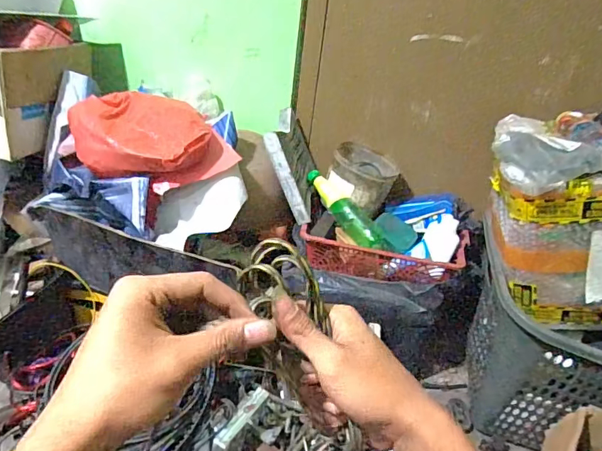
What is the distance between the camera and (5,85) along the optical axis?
2.462ft

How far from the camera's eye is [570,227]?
728 millimetres

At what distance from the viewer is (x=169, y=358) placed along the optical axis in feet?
0.881

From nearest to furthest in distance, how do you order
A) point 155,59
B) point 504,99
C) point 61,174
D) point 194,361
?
point 194,361, point 61,174, point 504,99, point 155,59

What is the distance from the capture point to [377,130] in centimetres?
103.6

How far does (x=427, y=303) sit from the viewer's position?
90.2cm

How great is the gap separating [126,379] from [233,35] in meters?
0.867

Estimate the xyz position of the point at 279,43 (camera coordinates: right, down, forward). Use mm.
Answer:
(-45, -385, 965)

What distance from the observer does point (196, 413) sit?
763 millimetres

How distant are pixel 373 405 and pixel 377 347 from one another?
4.1cm

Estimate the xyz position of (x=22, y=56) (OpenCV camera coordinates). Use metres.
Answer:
(-0.464, -0.282, 0.763)

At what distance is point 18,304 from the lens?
84.5 centimetres

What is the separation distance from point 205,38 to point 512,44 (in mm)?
624

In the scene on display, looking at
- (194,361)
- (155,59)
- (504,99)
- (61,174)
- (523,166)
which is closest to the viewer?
(194,361)

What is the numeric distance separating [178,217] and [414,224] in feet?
1.675

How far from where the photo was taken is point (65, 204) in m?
0.821

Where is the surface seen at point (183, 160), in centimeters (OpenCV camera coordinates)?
(-19.4, -10.8, 75.7)

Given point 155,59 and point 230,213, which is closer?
point 230,213

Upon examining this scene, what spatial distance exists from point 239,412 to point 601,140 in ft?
2.462

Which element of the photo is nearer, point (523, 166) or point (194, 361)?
point (194, 361)

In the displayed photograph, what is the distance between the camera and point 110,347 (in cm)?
26.1

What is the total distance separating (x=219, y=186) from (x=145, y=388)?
586mm

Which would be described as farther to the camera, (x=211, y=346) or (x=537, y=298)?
(x=537, y=298)
